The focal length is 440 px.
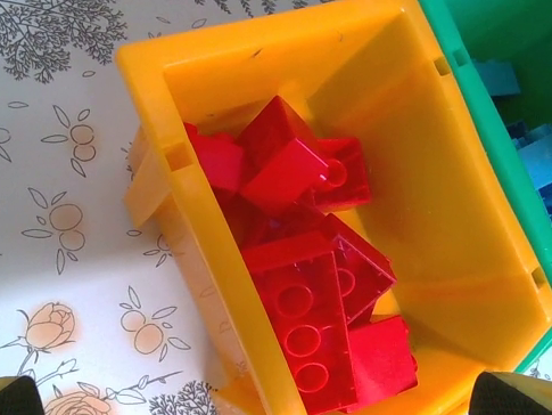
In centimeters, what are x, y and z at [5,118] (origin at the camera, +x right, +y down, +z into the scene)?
(-11.2, -3.7, 17.7)

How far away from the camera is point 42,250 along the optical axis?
172 millimetres

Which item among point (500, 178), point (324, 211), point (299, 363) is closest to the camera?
point (299, 363)

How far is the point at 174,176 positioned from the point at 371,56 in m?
0.107

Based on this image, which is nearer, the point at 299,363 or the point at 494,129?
the point at 299,363

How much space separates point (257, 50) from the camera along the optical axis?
0.474 feet

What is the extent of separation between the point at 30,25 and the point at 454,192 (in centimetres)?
19.3

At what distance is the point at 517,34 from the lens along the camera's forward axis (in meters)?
0.245

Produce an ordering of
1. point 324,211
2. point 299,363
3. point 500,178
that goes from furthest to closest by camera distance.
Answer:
point 324,211 → point 500,178 → point 299,363

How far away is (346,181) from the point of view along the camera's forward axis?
8.27 inches

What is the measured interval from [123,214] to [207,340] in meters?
0.066

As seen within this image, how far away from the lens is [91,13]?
20.3 centimetres

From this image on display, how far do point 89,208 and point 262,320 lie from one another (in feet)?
0.334

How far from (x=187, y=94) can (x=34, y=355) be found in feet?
0.377

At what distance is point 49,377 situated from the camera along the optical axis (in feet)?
0.533

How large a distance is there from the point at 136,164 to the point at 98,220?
0.029 meters

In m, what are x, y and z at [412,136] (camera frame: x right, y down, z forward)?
(0.056, -0.029, 0.190)

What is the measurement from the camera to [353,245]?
16.3 cm

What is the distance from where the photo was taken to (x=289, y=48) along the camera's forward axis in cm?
15.4

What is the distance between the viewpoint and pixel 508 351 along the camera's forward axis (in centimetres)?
18.6

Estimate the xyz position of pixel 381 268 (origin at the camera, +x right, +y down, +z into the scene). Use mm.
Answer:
(39, 23, 167)

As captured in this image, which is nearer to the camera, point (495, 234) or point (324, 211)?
point (495, 234)
